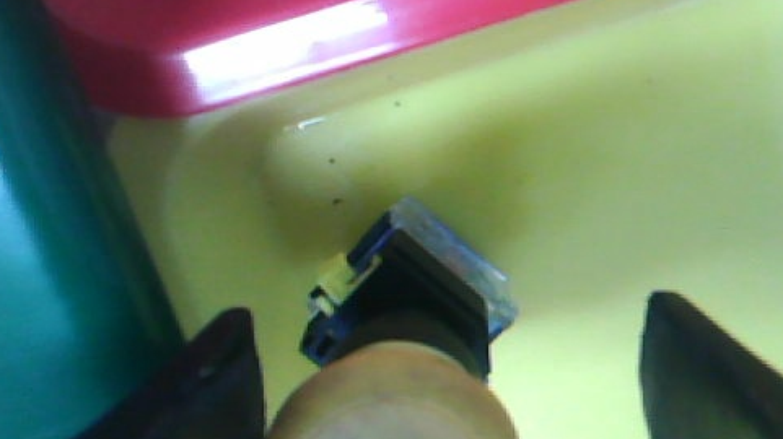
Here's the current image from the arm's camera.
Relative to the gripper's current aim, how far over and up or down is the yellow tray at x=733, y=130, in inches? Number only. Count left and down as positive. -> [-2.5, -0.4]
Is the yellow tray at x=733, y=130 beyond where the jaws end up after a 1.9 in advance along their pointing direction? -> Yes.
